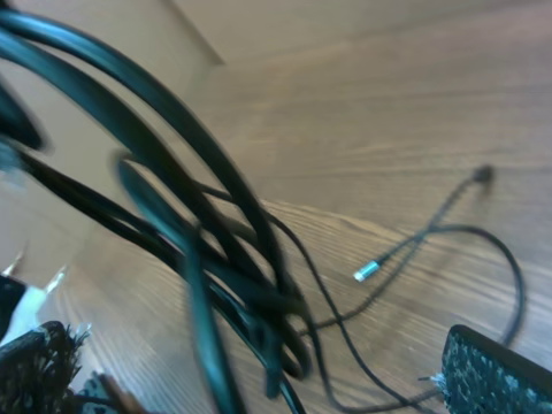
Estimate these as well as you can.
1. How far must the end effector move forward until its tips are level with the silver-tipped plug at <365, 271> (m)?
approx. 0.278 metres
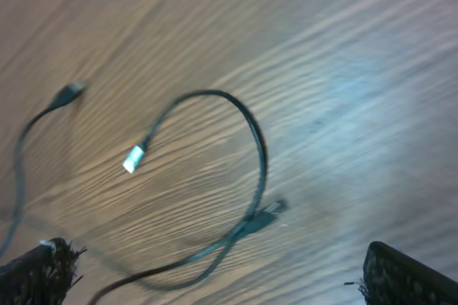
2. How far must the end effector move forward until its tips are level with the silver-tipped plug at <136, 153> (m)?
approx. 0.211 metres
